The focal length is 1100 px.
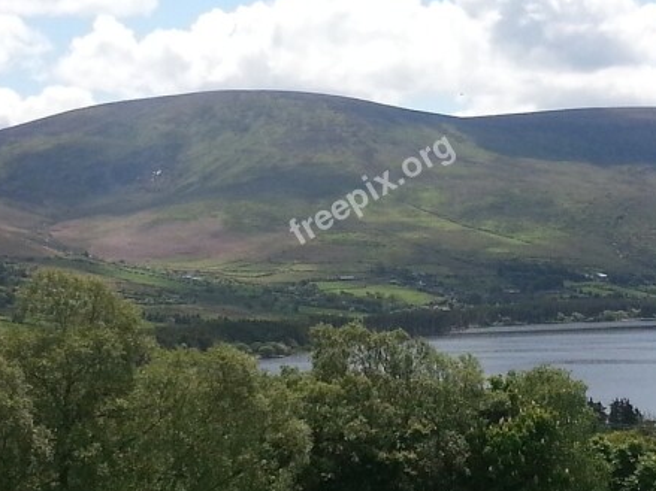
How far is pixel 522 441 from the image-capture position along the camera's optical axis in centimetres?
5049

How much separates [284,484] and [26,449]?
1031cm

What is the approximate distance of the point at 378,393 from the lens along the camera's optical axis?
170 ft

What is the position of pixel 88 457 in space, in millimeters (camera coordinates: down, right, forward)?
(8118, -9093, 43062)

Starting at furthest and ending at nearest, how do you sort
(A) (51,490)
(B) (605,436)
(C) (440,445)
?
1. (B) (605,436)
2. (C) (440,445)
3. (A) (51,490)

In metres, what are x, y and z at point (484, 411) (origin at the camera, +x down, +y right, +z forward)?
(8.16, 7.70, 53.82)

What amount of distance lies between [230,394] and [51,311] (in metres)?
8.15

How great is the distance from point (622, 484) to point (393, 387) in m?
13.3

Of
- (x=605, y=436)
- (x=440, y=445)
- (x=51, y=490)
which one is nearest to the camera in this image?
(x=51, y=490)

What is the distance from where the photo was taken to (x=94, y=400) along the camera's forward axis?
45.3 meters

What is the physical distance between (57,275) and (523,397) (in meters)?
23.1

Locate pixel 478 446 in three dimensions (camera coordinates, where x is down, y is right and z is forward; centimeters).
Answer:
(949, 709, 5151)

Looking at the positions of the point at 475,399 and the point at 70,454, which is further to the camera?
the point at 475,399

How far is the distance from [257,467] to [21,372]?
10.0 meters

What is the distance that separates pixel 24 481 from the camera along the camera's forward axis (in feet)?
139

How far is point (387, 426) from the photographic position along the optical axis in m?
50.3

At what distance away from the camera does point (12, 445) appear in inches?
1659

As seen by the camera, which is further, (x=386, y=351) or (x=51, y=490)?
(x=386, y=351)

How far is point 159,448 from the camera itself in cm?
4501

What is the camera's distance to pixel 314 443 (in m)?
49.5

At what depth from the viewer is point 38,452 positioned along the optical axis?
42.5 m

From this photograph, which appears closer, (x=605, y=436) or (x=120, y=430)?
(x=120, y=430)

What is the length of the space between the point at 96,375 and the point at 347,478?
11840 mm
